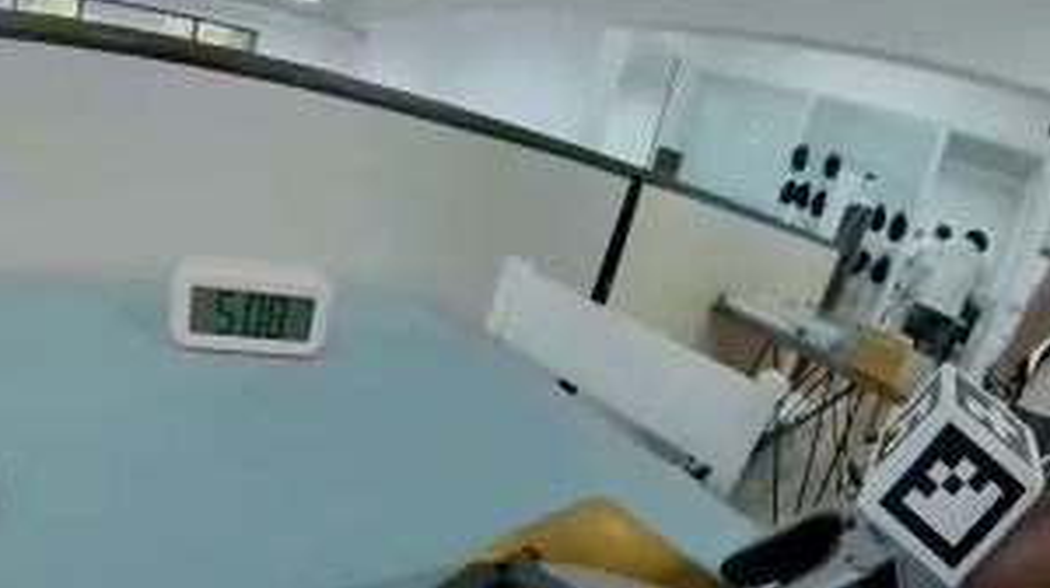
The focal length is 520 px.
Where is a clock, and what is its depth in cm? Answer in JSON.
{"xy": [232, 302], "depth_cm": 42.6}
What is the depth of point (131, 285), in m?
0.502
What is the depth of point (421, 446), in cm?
40.0
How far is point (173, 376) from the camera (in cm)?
38.2
